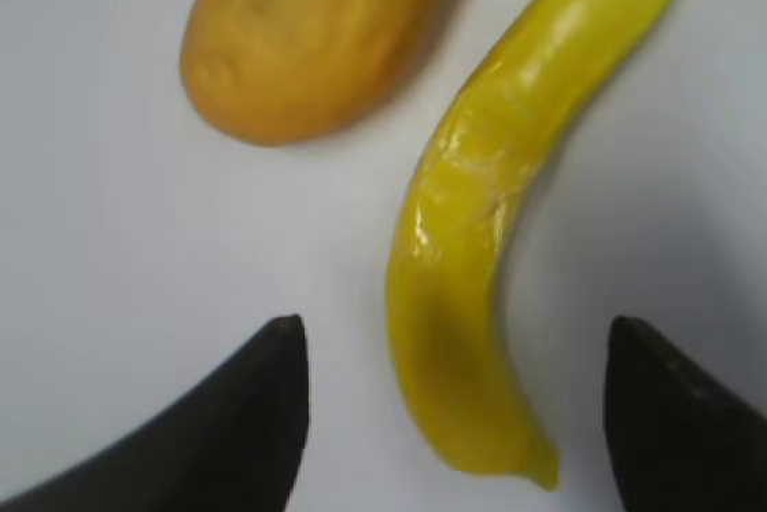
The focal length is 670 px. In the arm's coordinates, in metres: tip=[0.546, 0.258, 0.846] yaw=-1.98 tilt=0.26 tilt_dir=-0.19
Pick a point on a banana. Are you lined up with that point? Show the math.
Banana: pixel (480, 207)
Going straight down, the gripper lands at: (465, 283)
Error right in the image ≈ 0.003 m
Error up in the image ≈ 0.021 m
Image right, in the arm's axes = (cos(yaw), sin(yaw)) = (cos(-1.98), sin(-1.98)) = (-0.398, -0.917)
Image up, in the arm's axes = (-sin(yaw), cos(yaw)) = (0.917, -0.398)
Move = error right × image right + error up × image up = 0.003 × (-0.398, -0.917) + 0.021 × (0.917, -0.398) = (0.018, -0.011) m
Target = tip + move = (0.546, 0.258) + (0.018, -0.011) = (0.564, 0.247) m
Distance to move = √(0.018² + (-0.011)²) = 0.021 m
Lined up (within 0.02 m)? 0.021 ≥ 0.02, so no
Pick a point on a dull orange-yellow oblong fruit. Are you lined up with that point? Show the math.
Dull orange-yellow oblong fruit: pixel (329, 2)
Going straight down, the gripper lands at: (465, 283)
Error right in the image ≈ -0.033 m
Error up in the image ≈ 0.072 m
Image right, in the arm's axes = (cos(yaw), sin(yaw)) = (cos(-1.98), sin(-1.98)) = (-0.398, -0.917)
Image up, in the arm's axes = (-sin(yaw), cos(yaw)) = (0.917, -0.398)
Move = error right × image right + error up × image up = -0.033 × (-0.398, -0.917) + 0.072 × (0.917, -0.398) = (0.079, 0.002) m
Target = tip + move = (0.546, 0.258) + (0.079, 0.002) = (0.625, 0.260) m
Distance to move = √(0.079² + 0.002²) = 0.079 m
Lined up (within 0.02 m)? 0.079 ≥ 0.02, so no
